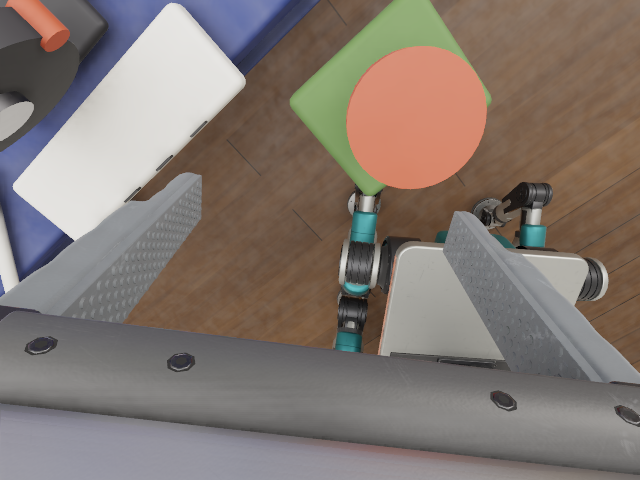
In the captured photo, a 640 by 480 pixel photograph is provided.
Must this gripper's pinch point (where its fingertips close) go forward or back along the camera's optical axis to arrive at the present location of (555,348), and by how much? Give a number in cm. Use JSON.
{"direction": "back", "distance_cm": 9.5}

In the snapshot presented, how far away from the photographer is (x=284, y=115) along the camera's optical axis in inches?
44.04

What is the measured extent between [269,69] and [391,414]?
1123 mm

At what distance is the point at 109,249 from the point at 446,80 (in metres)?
0.206

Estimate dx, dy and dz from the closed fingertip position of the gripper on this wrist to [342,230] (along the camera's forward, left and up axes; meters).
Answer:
(1.057, -0.068, 0.017)

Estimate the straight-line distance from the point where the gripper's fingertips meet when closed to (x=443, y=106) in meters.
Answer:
0.106

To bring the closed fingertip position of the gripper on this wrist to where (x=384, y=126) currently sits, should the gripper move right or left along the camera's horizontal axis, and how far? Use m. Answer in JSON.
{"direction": "right", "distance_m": 0.037}

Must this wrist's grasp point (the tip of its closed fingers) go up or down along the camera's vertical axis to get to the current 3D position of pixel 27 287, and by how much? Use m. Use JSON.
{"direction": "down", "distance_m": 0.025}

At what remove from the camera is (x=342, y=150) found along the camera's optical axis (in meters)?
0.365

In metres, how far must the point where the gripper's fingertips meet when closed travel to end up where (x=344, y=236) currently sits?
1.069

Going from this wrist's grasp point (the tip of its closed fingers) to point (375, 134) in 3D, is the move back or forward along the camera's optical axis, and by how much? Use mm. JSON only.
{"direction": "forward", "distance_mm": 45}

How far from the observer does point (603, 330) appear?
4.631 feet

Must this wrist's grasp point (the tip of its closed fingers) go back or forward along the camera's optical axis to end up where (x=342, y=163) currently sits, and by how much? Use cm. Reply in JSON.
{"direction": "forward", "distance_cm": 16.4}

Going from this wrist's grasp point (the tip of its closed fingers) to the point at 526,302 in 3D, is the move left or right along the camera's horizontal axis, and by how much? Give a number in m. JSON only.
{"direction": "right", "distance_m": 0.064}

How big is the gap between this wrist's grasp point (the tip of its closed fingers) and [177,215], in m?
0.074

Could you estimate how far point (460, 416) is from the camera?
6.8 centimetres

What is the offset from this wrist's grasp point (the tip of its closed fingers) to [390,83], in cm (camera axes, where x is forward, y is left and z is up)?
(3.2, -3.9, 8.0)

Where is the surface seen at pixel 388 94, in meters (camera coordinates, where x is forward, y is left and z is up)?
(0.242, -0.041, 0.088)

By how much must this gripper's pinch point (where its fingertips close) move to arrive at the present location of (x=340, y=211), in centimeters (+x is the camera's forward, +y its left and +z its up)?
(103.0, -6.0, 7.5)

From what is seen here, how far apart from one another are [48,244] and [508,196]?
1.008 meters
